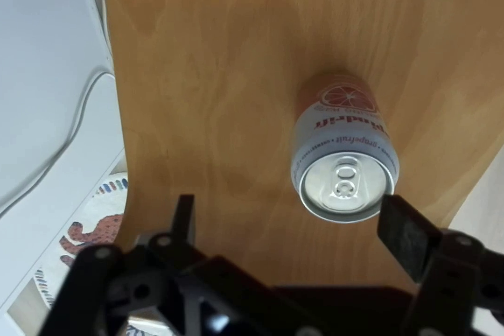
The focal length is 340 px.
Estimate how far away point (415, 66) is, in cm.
27.9
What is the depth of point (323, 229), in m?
0.381
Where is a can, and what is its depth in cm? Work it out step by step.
Position in the image: (340, 125)
Opposite edges: (292, 143), (396, 153)
Apparent size = sqrt((396 - 292)**2 + (153 - 143)**2) = 104 px
Real size ~ 6.5 cm
Depth = focal length * real size / apparent size = 340 * 6.5 / 104 = 21.2 cm
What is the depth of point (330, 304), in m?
0.089
